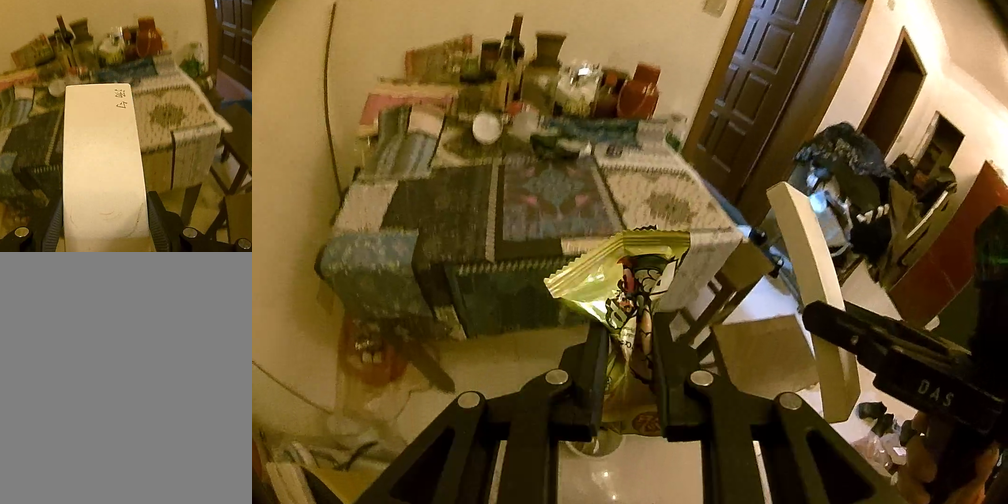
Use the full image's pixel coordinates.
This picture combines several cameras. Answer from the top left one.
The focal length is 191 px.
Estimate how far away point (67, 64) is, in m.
0.760
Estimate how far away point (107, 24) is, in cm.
83.2
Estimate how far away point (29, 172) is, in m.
0.485
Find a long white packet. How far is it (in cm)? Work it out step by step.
Pixel: (106, 192)
Edge pixels: (62, 199), (146, 194)
Size in pixels = sqrt((146 - 62)^2 + (199 - 194)^2) = 84 px
True size ≈ 5.0 cm
Depth = focal length * true size / size in pixels = 191 * 5.0 / 84 = 11.4 cm
